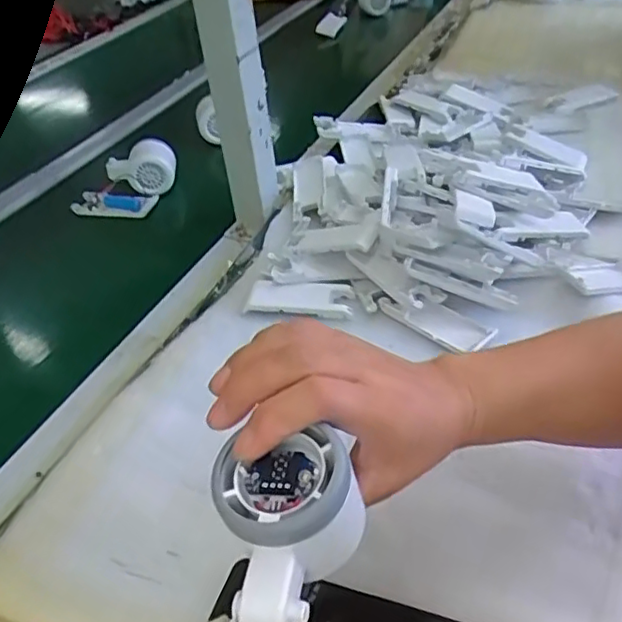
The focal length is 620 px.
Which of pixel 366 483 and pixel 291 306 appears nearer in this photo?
pixel 366 483

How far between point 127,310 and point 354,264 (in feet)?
0.968

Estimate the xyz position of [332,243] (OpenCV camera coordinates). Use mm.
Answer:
(21, -66, 609)

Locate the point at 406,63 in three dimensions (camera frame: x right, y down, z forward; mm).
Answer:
(173, -448, 1128)

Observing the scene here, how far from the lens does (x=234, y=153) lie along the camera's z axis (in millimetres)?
668

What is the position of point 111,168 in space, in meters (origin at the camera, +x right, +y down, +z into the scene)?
(-0.255, -0.182, 0.795)

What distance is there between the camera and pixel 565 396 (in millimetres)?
349

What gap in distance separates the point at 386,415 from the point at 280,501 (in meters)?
0.065

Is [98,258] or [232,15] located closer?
[232,15]

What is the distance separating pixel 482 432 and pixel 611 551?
14.1cm

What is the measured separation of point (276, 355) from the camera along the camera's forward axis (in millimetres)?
278

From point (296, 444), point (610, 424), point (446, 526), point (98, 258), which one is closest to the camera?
point (296, 444)

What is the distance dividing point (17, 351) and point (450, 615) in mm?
521

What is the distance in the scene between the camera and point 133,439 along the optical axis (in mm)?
489

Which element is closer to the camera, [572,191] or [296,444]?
[296,444]

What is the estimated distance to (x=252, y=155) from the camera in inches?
25.96

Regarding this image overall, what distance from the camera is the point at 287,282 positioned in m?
0.593

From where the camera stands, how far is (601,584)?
14.85 inches

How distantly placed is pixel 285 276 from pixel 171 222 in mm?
262

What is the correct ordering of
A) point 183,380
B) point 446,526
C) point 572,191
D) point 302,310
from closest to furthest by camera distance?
1. point 446,526
2. point 183,380
3. point 302,310
4. point 572,191

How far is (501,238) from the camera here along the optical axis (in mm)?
596

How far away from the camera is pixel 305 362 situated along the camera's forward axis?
0.896 ft

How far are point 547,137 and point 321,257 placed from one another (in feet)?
1.172
